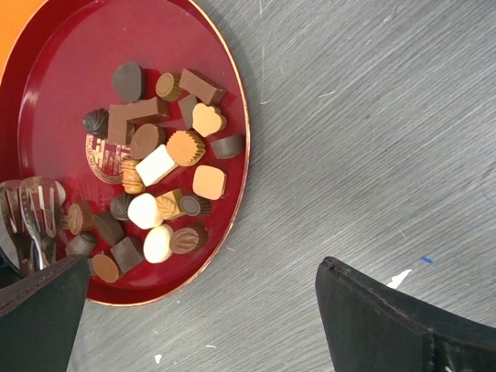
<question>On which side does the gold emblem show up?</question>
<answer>left</answer>
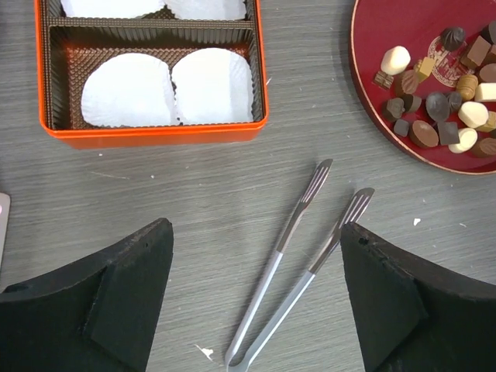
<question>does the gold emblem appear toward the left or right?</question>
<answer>right</answer>
